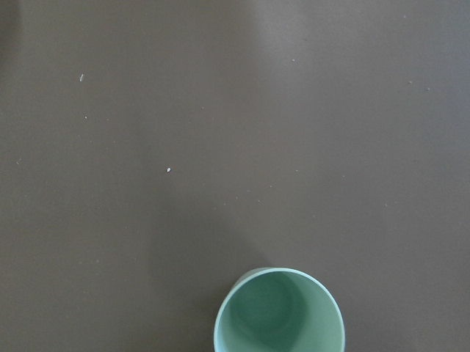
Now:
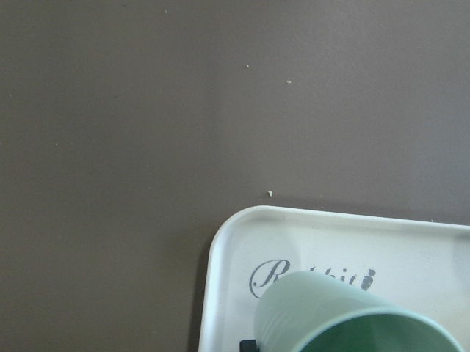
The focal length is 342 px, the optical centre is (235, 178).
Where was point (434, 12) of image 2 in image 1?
out of view
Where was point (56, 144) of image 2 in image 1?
[385, 204]
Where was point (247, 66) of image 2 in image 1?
out of view
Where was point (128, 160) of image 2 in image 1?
[438, 205]
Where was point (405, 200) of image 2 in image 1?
out of view
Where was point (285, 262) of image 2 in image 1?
out of view
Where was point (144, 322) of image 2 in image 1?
out of view
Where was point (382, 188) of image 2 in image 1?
out of view
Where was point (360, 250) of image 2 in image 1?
out of view
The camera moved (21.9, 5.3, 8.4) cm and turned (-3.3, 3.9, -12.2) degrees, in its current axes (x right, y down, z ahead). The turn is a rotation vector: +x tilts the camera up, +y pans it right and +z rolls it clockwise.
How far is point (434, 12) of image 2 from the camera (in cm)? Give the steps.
In image 1: out of view, so can't triangulate
Estimated depth: about 26.0 cm
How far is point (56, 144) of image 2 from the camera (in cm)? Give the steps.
In image 1: (385, 204)
Lens distortion: small
With the camera's turn undone = (385, 204) rotated by (3.3, -3.9, 12.2) degrees = (351, 212)
Parallax in x = 351 - 56 = 295 px
Pixels from centre = 351 - 235 = 116 px
Depth = (focal length * move right - pixels from centre * move ahead) / parallax = (342 * 21.9 - 116 * 8.4) / 295 = (7489.8 - 974.4) / 295 = 6515.4 / 295 = 22.1 cm
